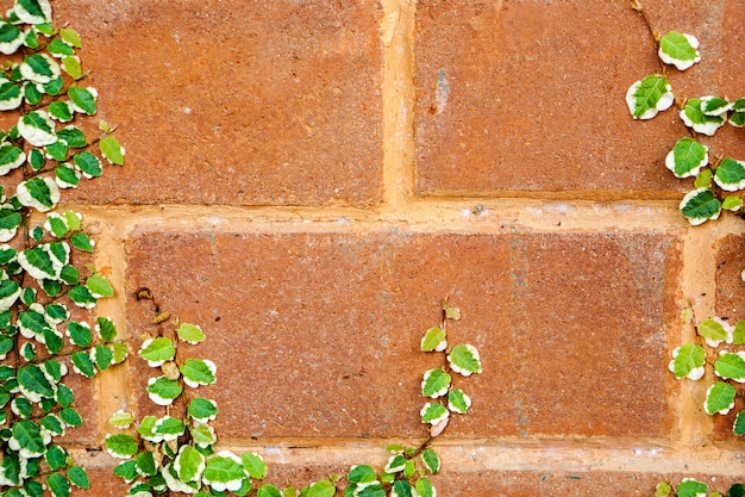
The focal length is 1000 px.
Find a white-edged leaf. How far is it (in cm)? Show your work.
Pixel: (649, 97)
Edge pixels: (628, 110), (669, 84)
Apparent size = √((669 − 628)² + (110 − 84)²) = 49 px
Actual size ≈ 2.0 cm
Distance from the camera = focal length × actual size ÷ apparent size = 1000 × 2.0 ÷ 49 = 40.8 cm
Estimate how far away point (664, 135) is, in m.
0.410
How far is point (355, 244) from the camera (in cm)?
41.6
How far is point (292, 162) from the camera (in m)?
0.411
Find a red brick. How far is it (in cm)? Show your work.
Pixel: (380, 316)
Edge pixels: (127, 311), (665, 340)
Apparent size = √((665 − 127)² + (340 − 311)²) = 539 px
Actual size ≈ 22.6 cm
Distance from the camera = focal length × actual size ÷ apparent size = 1000 × 22.6 ÷ 539 = 41.9 cm
